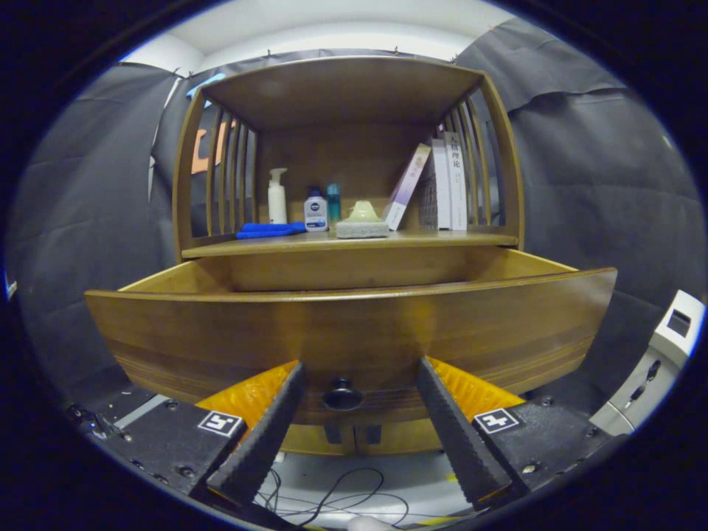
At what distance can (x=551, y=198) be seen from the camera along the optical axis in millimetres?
607

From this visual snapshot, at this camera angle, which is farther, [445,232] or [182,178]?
[445,232]

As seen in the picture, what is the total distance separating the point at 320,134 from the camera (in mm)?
597

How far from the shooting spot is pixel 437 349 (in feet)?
0.47

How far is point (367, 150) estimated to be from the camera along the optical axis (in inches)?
23.96

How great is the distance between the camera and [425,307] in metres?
0.14

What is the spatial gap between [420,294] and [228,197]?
0.54 meters

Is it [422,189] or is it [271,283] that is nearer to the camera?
[271,283]

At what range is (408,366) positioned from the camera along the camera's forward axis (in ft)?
0.48

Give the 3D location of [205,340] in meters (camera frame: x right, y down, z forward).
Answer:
(-0.109, 0.062, 0.141)

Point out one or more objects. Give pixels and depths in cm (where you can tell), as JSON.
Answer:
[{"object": "countertop", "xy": [442, 238], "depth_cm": 32.8}, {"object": "blue cloth", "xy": [269, 229], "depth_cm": 51.6}, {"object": "drawer knob", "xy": [342, 396]}]

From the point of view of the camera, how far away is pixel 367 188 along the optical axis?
63.3 cm

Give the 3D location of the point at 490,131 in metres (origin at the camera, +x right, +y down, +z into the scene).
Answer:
(0.622, -0.716, 0.785)

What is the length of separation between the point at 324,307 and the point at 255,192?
0.62 meters

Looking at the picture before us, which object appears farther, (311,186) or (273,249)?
(311,186)

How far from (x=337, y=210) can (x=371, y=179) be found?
0.468 ft

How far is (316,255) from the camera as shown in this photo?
1.292 feet

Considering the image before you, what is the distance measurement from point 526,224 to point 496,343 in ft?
2.87
